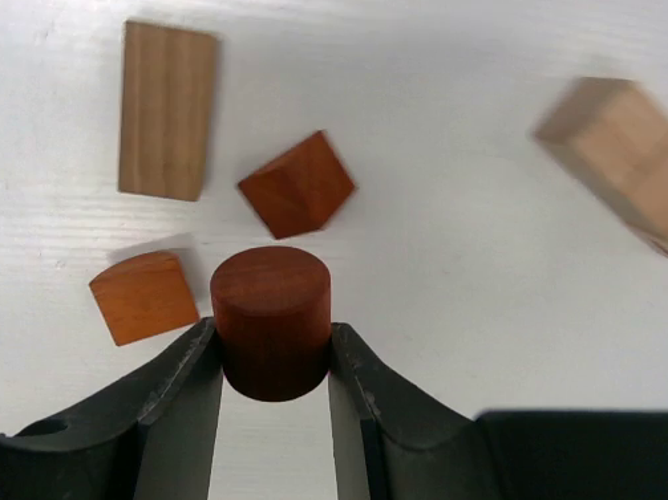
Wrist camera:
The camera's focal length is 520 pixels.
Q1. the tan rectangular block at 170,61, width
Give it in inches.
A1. Roughly 1.2in.

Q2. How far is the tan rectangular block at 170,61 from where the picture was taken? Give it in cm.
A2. Roughly 17.5cm.

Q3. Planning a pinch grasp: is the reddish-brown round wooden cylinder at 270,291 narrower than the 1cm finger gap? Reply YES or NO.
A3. NO.

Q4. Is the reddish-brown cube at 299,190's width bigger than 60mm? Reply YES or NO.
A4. NO.

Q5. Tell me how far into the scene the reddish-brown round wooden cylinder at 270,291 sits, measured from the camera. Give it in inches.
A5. Roughly 4.7in.

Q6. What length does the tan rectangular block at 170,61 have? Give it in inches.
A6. Roughly 2.3in.

